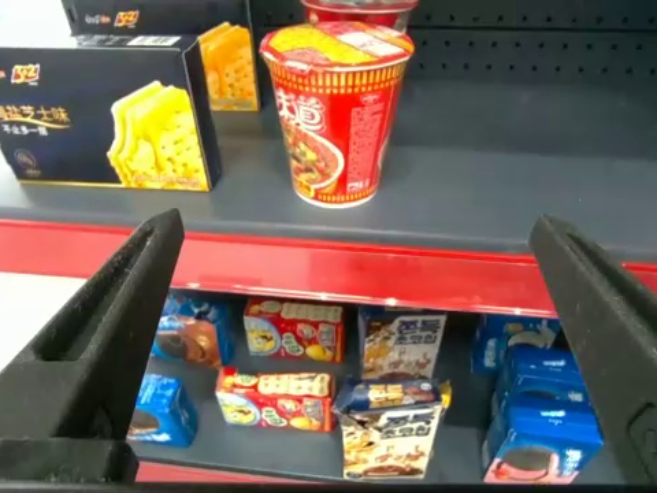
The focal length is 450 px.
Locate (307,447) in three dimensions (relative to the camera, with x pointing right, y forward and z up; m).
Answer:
(-0.028, 0.581, -0.264)

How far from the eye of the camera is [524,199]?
1.049 ft

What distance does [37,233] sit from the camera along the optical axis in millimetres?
318

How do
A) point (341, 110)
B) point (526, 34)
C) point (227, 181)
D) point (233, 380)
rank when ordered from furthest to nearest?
point (233, 380)
point (526, 34)
point (227, 181)
point (341, 110)

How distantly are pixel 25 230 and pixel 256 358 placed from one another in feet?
1.39

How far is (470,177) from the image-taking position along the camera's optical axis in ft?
1.12

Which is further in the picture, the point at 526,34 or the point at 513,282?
the point at 526,34

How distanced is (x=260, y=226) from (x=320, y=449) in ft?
1.30

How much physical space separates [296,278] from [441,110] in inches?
9.61

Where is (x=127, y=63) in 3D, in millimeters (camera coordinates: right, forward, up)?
(-126, 279, 115)

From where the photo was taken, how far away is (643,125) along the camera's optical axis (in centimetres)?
41.4

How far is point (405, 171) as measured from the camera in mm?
348

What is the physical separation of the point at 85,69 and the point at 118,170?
7.3 centimetres

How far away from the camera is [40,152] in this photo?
324mm

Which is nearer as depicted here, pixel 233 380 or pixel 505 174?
pixel 505 174

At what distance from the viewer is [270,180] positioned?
0.34 meters

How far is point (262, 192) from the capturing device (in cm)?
32.7

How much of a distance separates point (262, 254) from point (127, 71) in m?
0.14

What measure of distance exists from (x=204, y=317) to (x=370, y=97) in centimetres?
45.7

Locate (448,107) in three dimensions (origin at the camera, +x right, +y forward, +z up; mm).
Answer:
(118, 441, 136)

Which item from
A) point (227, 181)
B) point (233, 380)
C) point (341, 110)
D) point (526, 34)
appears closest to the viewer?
point (341, 110)

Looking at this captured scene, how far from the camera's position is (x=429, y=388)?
0.49 meters
